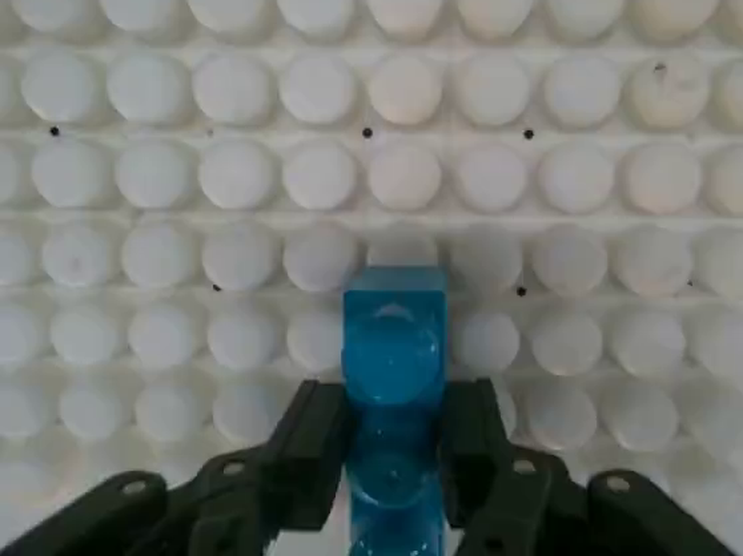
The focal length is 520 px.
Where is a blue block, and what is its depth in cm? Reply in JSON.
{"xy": [393, 355], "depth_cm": 13.0}
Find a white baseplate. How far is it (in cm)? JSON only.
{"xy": [573, 89], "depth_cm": 18.1}
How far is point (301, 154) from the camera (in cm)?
18.8
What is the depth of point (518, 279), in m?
0.200
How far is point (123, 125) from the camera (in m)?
0.197
